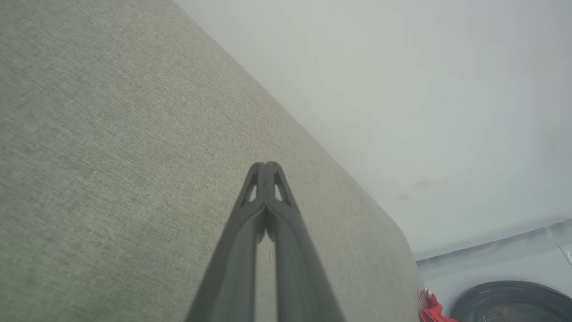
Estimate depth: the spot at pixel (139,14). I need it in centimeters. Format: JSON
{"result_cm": 25.7}
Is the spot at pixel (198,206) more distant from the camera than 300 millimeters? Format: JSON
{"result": false}
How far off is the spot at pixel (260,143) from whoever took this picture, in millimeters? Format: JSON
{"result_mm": 313}
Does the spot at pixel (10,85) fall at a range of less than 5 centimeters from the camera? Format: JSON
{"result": false}
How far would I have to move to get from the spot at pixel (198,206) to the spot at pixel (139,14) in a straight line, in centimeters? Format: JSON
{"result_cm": 23.3}
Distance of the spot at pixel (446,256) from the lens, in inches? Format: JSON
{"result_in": 46.3}
